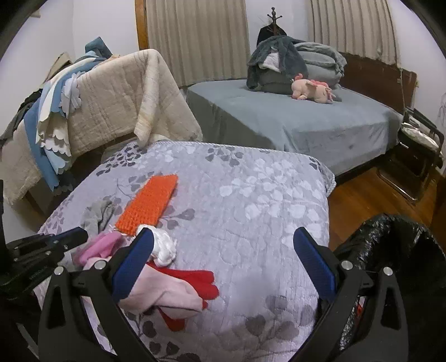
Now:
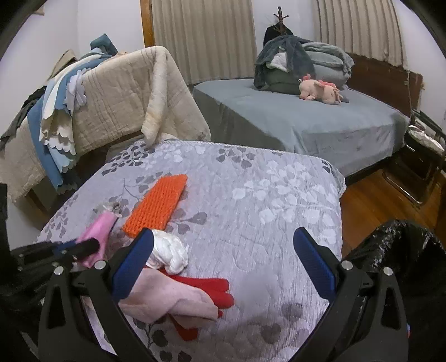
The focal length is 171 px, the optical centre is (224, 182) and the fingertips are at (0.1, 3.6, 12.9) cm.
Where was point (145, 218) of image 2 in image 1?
[137, 215]
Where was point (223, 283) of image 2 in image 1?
[208, 275]
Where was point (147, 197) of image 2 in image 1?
[139, 195]
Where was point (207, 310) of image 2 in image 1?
[191, 301]
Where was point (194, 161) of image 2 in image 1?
[184, 160]
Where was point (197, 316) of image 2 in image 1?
[181, 307]
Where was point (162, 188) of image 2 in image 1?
[153, 187]
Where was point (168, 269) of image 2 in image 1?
[156, 262]
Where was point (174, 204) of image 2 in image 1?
[166, 202]
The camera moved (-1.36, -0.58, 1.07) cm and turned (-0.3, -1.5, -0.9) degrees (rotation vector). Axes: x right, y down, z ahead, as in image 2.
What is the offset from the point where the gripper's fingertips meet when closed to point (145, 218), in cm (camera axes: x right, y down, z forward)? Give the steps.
Same point in image 1: (137, 215)
Lens distortion: too large to triangulate
Estimated depth ≈ 23.1 cm
Right of the camera ≈ -11.7 cm
Down from the camera ≈ 5.3 cm
From the fingertips = (right, down, depth) − fingertips = (-11.7, 5.3, 23.1) − (0.1, 3.6, 12.9) = (-11.8, 1.7, 10.2) cm
Between the fingers? no
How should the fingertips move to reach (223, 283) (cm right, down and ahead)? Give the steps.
Same point in image 1: (208, 275)
Lens distortion: too large to triangulate
Estimated depth ≈ 15.8 cm
Right of the camera ≈ -0.1 cm
Down from the camera ≈ 10.7 cm
From the fingertips = (right, down, depth) − fingertips = (-0.1, 10.7, 15.8) − (0.1, 3.6, 12.9) = (-0.2, 7.1, 2.9) cm
Between the fingers? no
